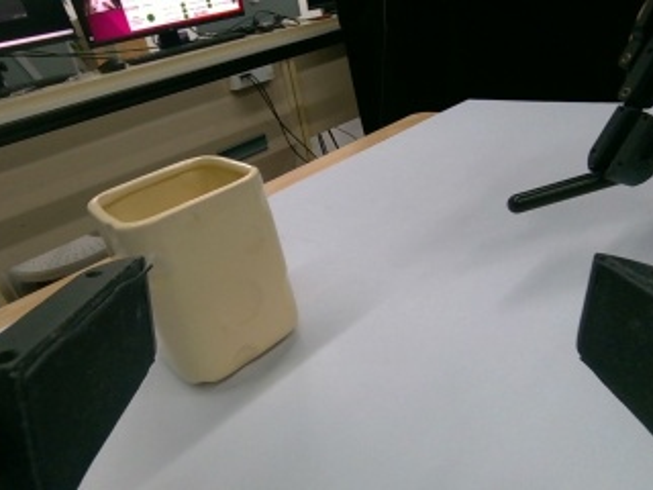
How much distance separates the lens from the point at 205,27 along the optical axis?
1.89 meters

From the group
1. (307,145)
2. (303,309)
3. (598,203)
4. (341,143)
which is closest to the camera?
(303,309)

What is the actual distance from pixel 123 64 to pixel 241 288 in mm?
1456

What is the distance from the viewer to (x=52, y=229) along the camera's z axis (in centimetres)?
132.6

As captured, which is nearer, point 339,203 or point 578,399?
point 578,399

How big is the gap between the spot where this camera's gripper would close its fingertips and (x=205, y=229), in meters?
0.12

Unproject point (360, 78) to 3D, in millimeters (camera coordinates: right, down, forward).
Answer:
(120, -598, 1593)

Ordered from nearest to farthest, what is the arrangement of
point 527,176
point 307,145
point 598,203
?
point 598,203
point 527,176
point 307,145

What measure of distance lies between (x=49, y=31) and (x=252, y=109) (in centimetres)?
73.6

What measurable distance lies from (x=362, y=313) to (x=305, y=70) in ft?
5.35

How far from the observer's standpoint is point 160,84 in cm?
111.0

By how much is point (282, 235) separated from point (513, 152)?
265 millimetres

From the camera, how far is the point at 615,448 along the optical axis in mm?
182

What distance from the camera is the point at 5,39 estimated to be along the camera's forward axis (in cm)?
143.3

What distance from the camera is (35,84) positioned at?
1.38 metres

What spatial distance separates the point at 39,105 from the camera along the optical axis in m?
1.09

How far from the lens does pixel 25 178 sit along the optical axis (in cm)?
123.8

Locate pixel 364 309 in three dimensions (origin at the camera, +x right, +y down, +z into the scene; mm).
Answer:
(25, 43, 294)

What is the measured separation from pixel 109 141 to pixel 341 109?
3.183 feet

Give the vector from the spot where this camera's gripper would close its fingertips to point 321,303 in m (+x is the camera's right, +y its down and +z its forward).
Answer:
(-0.011, 0.033, 0.196)

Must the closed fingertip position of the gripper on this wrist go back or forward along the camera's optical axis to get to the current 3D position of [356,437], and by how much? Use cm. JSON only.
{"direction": "forward", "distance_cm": 9.6}

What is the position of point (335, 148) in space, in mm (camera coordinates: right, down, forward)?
(39, -432, 1977)

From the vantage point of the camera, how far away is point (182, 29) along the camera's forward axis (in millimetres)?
1785

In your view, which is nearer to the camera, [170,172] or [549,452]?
[549,452]

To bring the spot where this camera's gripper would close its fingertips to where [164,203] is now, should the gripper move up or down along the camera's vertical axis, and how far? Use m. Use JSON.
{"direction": "up", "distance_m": 0.034}

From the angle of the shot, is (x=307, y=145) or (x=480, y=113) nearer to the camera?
(x=480, y=113)

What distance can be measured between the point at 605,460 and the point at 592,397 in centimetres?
3.3
